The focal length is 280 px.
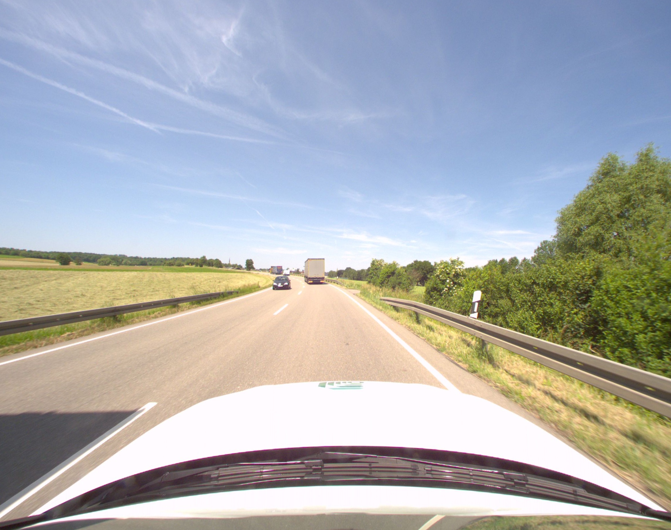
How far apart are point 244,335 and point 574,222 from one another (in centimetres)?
3282

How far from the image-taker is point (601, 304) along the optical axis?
7401 mm

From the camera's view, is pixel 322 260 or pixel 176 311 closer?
pixel 176 311

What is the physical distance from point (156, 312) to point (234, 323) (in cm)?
488

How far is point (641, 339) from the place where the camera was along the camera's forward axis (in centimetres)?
616

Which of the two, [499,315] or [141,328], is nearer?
[141,328]

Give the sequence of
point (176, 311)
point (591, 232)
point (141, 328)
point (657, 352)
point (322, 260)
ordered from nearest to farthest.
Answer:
point (657, 352), point (141, 328), point (176, 311), point (591, 232), point (322, 260)

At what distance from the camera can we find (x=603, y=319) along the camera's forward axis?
23.6 ft

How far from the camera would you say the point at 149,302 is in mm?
11094

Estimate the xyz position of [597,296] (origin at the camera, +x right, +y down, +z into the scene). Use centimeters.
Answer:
(698, 83, 746)

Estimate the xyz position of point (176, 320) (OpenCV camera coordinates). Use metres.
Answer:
(-5.77, 1.99, 10.21)

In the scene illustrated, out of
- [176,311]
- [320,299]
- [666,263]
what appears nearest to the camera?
[666,263]

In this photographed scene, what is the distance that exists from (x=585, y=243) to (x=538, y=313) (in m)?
22.9

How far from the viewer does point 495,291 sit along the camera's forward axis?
509 inches

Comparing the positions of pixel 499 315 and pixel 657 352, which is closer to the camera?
pixel 657 352

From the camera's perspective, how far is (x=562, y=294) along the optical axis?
28.2 feet

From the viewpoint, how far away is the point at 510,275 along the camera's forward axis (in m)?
11.9

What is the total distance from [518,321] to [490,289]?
2.91m

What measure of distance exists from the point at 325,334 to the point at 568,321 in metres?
7.15

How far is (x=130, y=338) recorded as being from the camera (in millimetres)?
7134

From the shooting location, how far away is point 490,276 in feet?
44.1

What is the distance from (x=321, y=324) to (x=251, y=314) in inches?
156

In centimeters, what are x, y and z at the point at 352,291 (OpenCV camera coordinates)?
(145, 234, 2490)
